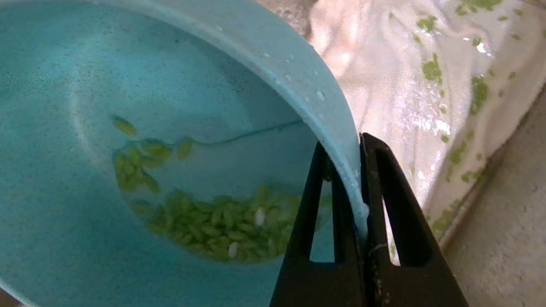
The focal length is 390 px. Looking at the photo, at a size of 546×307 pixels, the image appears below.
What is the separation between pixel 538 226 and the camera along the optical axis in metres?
0.280

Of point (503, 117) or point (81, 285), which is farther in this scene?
point (503, 117)

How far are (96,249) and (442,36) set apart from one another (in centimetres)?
34.2

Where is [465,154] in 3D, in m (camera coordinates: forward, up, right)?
(0.390, -0.001, 0.201)

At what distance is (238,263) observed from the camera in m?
0.166

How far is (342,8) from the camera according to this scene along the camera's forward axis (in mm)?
379

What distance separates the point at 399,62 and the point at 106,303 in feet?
1.079

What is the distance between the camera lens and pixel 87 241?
16.3 centimetres

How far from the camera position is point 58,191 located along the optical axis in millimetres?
160

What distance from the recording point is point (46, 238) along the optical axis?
0.508 feet

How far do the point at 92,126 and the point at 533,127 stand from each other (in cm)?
36.1

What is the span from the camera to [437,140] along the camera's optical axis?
0.394 metres

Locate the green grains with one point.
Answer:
(211, 225)

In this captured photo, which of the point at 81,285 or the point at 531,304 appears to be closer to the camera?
the point at 81,285

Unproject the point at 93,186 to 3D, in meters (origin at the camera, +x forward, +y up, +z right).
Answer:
(0.168, -0.014, -0.072)

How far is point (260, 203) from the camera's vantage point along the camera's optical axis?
16.0cm

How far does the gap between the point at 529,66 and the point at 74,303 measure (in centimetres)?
39.5

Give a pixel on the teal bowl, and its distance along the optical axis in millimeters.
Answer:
(44, 141), 153 millimeters
